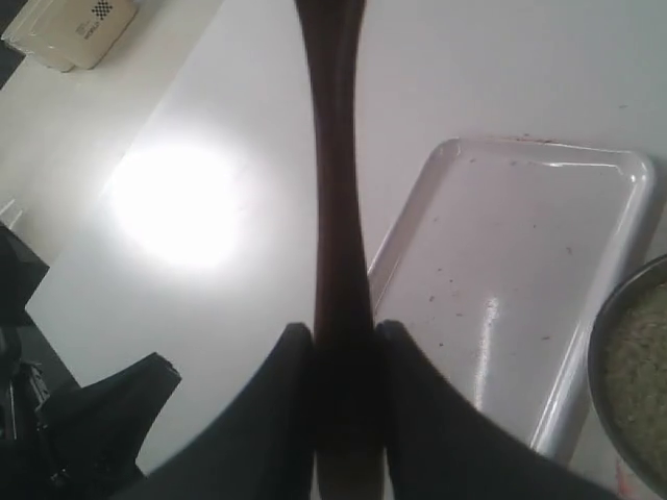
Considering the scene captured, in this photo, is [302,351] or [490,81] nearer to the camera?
[302,351]

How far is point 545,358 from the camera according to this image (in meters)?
0.36

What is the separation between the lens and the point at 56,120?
122.9 centimetres

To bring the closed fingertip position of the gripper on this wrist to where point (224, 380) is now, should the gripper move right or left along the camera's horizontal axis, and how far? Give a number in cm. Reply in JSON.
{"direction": "left", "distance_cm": 11.1}

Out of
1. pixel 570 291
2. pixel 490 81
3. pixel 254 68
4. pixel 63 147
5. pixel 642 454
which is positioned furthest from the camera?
pixel 63 147

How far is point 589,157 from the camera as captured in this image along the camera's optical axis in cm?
41.4

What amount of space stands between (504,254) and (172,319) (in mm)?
402

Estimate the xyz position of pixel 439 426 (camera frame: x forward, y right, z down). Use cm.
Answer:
(7.7, 1.6, 3.0)

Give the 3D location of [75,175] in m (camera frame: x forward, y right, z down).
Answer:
(1.007, -0.499, -0.099)

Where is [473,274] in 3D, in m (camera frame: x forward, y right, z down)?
(0.421, 0.116, 0.039)

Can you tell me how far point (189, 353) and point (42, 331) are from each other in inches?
13.82

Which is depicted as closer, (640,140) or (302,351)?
(302,351)

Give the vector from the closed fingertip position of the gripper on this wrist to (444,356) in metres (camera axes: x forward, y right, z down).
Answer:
(0.282, 0.086, 0.068)

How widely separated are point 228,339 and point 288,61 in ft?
1.39

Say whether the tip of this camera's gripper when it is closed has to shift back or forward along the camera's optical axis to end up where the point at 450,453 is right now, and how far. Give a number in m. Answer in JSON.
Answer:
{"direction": "back", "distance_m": 0.050}

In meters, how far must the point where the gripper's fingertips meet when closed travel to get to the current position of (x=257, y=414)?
0.04

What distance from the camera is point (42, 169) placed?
1128mm

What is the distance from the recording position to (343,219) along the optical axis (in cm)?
10.9

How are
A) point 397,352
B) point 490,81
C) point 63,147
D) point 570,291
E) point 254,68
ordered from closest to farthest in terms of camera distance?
point 397,352 < point 570,291 < point 490,81 < point 254,68 < point 63,147

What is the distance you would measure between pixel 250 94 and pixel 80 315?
0.41 meters

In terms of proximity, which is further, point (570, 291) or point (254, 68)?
point (254, 68)

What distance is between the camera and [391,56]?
0.63 metres

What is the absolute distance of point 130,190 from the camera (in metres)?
0.85

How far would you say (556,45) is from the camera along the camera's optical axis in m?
0.49

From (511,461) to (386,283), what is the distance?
1.314 feet

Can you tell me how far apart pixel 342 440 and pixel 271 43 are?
792 mm

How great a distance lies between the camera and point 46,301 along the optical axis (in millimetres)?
831
